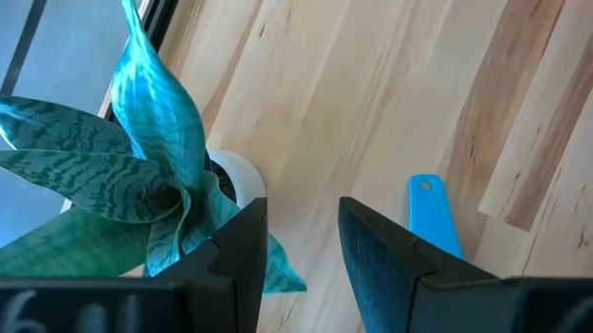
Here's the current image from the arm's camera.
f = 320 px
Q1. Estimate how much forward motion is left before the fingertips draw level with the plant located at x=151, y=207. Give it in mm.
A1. 91 mm

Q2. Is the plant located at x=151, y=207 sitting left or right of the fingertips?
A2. Left

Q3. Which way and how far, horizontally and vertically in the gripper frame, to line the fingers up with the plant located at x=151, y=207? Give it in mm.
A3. Left 94 mm and down 48 mm

